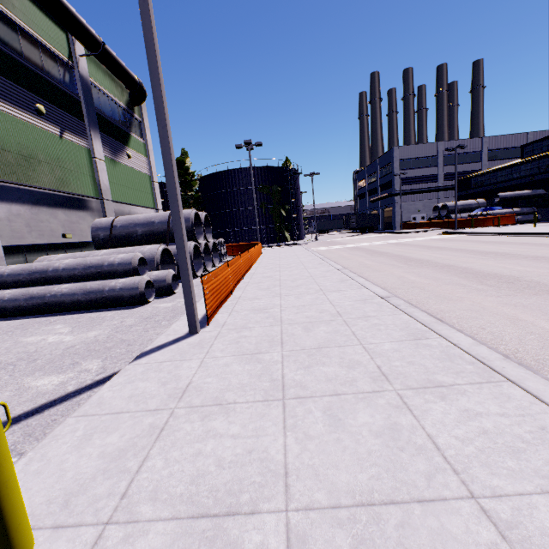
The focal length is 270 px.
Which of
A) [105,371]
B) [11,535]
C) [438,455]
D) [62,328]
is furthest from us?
[62,328]

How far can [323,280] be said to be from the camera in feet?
32.2

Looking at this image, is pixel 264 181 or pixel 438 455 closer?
pixel 438 455

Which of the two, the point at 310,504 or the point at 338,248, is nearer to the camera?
the point at 310,504

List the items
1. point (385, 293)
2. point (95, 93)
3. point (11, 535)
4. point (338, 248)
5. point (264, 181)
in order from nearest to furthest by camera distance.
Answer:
point (11, 535) → point (385, 293) → point (95, 93) → point (338, 248) → point (264, 181)

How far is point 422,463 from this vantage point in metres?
2.12

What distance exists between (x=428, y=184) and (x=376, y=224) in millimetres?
11322

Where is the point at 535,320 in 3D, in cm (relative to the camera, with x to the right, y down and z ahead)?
(494, 87, 520)

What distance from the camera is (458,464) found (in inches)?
82.0

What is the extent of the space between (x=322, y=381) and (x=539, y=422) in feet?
6.53

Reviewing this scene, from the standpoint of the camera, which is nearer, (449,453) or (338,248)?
(449,453)

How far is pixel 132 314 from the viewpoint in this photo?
325 inches

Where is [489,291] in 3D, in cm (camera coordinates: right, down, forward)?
(577, 45, 737)

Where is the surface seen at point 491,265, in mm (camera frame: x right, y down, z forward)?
(8504, -352, 10734)

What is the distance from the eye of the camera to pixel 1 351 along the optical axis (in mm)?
6129

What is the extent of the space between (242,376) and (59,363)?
387 cm

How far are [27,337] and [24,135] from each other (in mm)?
10739

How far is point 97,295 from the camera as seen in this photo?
9148mm

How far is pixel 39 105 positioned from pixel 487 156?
6406 cm

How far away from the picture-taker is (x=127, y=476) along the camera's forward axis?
2275mm

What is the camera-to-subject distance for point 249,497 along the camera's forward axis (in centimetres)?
198

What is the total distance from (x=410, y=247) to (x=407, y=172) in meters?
37.8

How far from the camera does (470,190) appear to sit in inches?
1769
